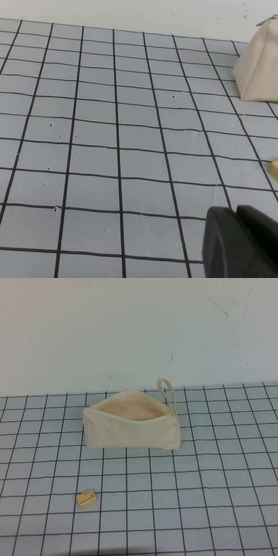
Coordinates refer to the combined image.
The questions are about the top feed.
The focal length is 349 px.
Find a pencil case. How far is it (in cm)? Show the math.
Position in the image: (260, 63)
Endpoints: (257, 30), (257, 101)
Apparent size = 101 - 30 = 71 px
Real size: about 8.6 cm
Distance = focal length * real size / apparent size = 349 * 8.6 / 71 = 42.3 cm
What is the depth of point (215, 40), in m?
0.58
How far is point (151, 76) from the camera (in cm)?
47.7
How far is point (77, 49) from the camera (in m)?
0.52
